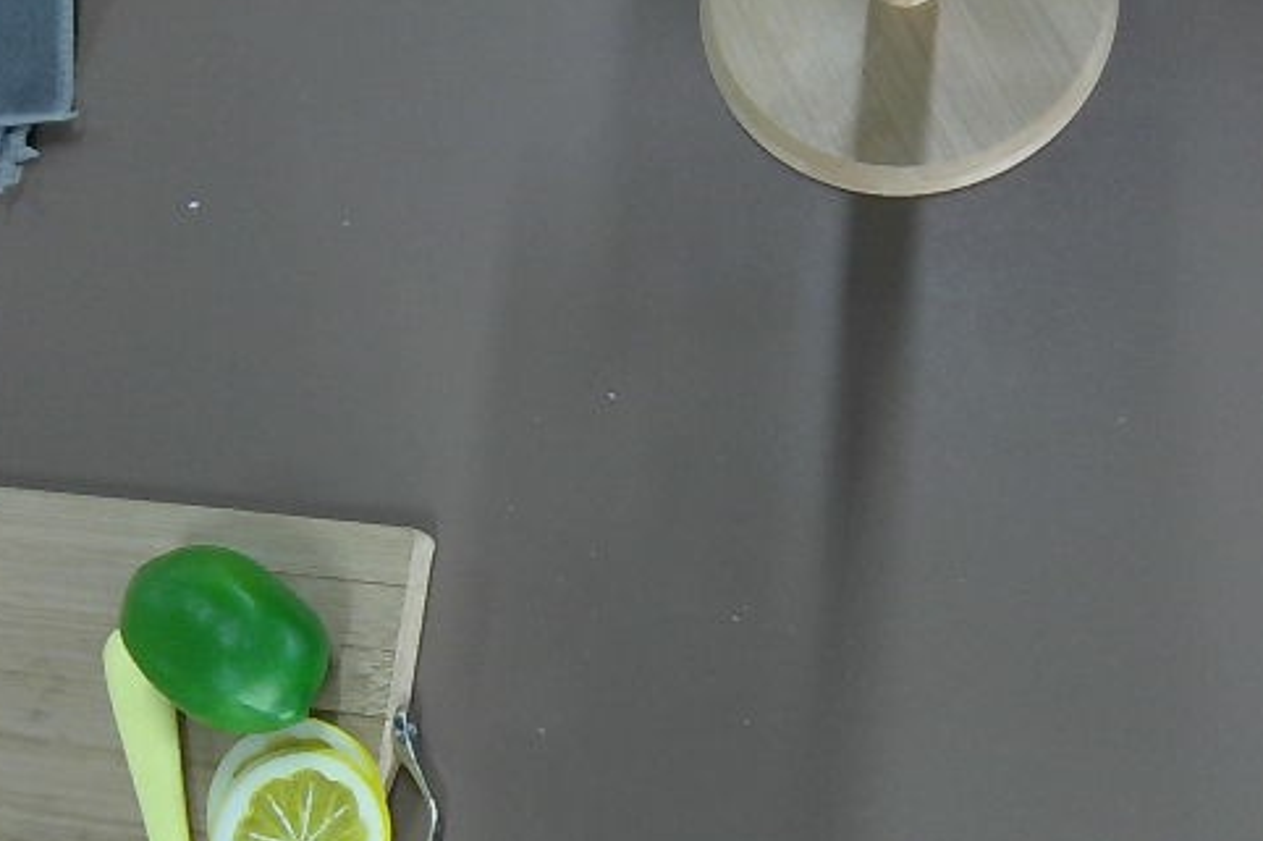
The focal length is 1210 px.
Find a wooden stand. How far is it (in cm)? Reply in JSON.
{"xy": [894, 64], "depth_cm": 43.3}
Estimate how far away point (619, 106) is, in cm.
45.2
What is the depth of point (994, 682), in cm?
40.3
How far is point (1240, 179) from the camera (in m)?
0.426
